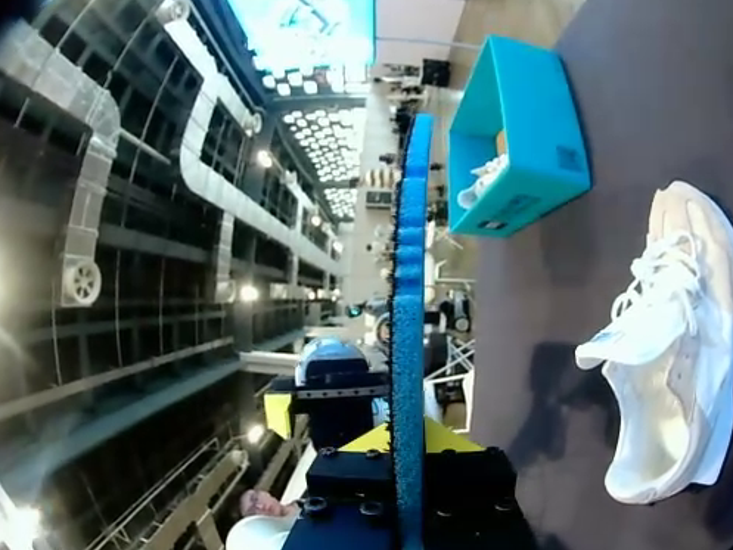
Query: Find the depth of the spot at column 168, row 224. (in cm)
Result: about 466.0 cm
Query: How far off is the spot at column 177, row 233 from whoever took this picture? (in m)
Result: about 4.931 m
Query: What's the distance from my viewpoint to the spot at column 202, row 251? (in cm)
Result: about 558.1 cm
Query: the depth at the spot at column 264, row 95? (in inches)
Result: about 243.4 in
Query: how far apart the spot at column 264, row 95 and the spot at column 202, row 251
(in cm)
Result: about 383.2 cm
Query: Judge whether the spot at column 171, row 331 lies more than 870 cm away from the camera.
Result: nope
